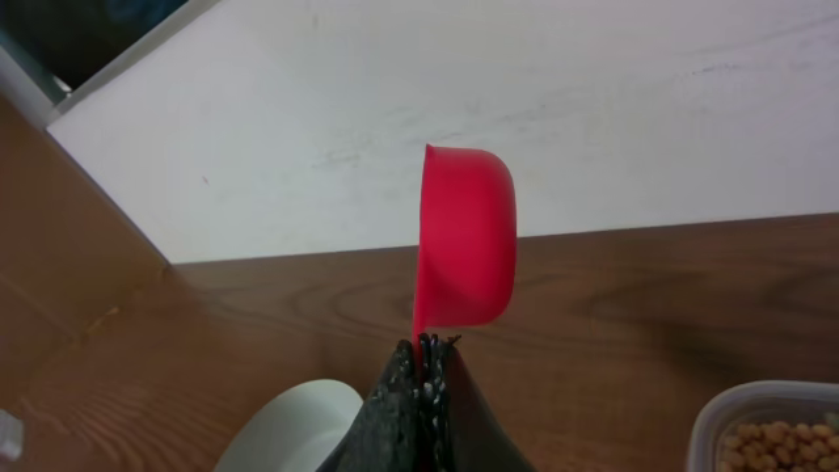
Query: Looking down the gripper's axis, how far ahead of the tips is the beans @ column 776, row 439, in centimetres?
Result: Approximately 6.3 centimetres.
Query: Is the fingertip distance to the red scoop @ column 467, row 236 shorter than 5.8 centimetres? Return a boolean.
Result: True
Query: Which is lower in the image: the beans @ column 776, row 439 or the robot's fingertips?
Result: The beans @ column 776, row 439.
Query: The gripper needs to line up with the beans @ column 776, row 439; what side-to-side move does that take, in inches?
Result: Right by 6.4 inches.
